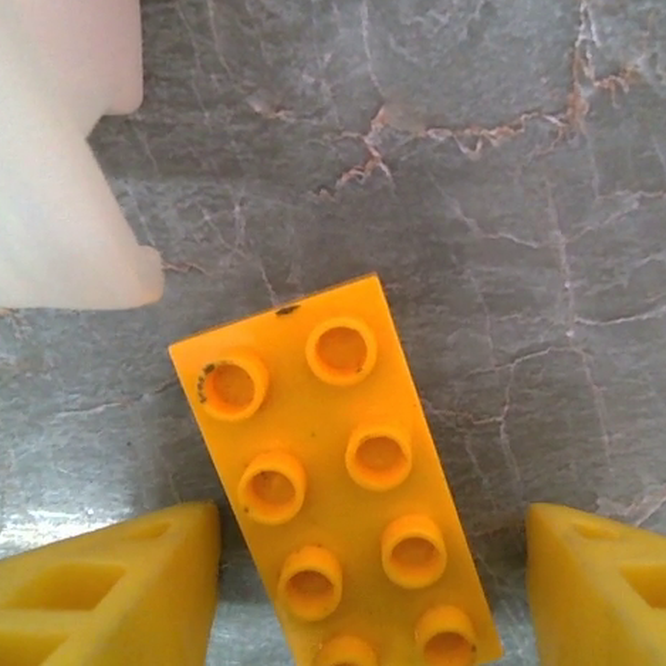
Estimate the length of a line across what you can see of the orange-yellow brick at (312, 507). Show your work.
Real size ≈ 3.1 cm
Edge pixels: (243, 532), (440, 464)
Size in pixels = √((440 − 243)² + (532 − 464)²) = 208 px
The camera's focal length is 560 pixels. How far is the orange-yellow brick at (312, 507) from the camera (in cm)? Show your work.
Depth = focal length × real size ÷ size in pixels = 560 × 3.1 ÷ 208 = 8.3 cm
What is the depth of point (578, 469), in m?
0.092
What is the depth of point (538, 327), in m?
0.088
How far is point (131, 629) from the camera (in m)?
0.060
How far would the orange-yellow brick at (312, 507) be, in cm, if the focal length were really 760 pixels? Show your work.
Depth = focal length × real size ÷ size in pixels = 760 × 3.1 ÷ 208 = 11.3 cm
